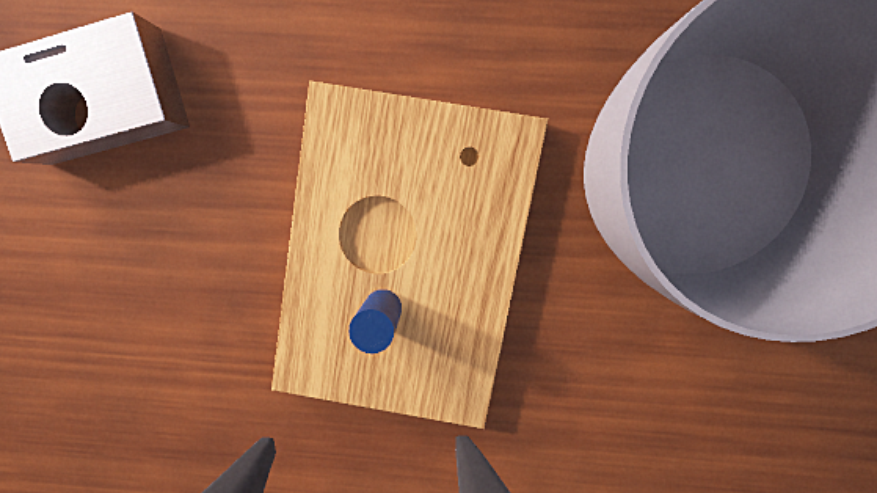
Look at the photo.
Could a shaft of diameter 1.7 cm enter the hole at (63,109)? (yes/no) Yes
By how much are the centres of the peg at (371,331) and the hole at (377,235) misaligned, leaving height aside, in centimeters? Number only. 4.5
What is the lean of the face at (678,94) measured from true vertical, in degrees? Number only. 90
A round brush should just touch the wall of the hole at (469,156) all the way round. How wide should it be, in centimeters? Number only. 1.1
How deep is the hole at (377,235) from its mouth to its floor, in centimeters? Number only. 0.6
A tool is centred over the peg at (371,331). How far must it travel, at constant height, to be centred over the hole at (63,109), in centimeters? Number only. 21.5
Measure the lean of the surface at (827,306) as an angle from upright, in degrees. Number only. 3
